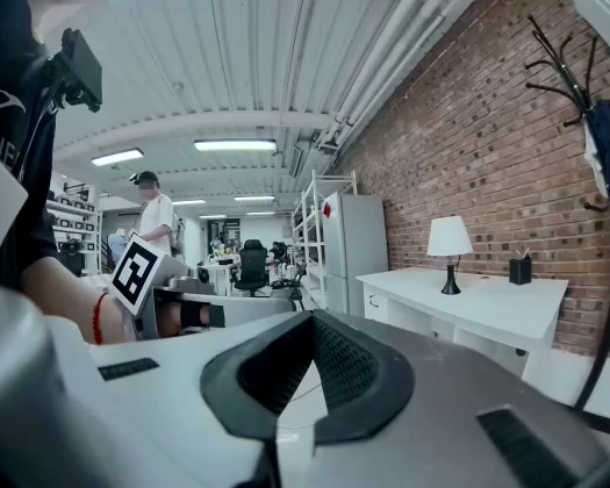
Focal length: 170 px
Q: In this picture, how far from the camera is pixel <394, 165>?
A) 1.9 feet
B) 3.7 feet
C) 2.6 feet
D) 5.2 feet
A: D)
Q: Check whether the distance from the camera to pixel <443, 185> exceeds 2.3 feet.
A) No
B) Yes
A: B)
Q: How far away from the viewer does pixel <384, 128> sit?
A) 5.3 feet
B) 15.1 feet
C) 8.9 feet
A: A)
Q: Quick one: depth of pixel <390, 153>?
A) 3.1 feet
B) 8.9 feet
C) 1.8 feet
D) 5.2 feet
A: D)
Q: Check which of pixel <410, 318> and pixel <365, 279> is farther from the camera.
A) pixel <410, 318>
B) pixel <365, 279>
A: B)
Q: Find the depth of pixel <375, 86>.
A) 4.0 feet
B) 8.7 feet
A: A)
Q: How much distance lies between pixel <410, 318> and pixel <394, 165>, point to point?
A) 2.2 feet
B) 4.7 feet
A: B)
